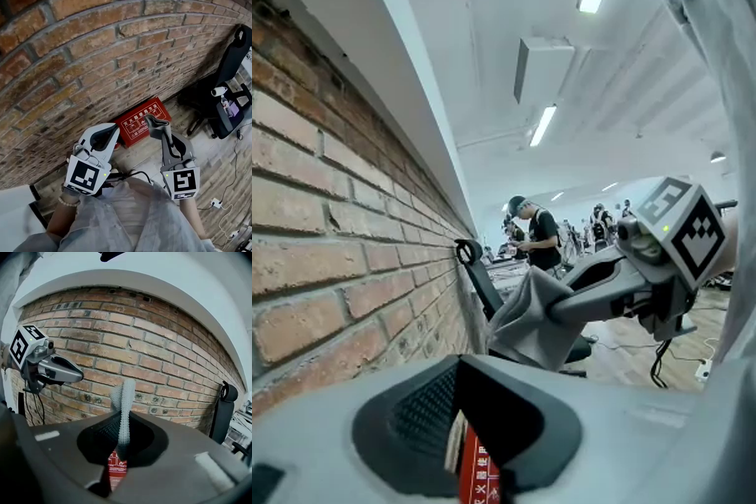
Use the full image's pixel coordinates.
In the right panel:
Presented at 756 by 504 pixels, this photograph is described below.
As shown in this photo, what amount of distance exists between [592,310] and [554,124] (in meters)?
4.254

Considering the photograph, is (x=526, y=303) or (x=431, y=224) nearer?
(x=526, y=303)

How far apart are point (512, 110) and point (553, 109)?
1.995ft

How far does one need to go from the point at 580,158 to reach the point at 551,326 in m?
4.943

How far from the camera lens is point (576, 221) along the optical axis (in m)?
5.254

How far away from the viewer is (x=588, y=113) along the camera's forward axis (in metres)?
3.277

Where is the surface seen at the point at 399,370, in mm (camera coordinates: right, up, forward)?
(-48, -59, 72)

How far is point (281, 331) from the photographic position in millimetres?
79

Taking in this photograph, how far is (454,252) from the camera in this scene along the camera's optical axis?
1.144 metres

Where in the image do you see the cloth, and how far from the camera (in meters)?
(526,317), 0.195 meters

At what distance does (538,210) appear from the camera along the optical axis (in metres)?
1.734

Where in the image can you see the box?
(481, 497)

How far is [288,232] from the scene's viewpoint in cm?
10.8

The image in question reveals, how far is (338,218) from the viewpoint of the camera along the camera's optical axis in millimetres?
192

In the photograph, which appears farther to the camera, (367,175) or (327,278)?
(367,175)

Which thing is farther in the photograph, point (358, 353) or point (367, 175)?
point (367, 175)

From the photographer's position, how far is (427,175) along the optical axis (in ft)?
2.751

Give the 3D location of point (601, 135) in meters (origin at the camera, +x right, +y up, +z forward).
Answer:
(2.326, 2.611, 3.948)

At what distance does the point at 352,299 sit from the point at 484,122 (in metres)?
3.267
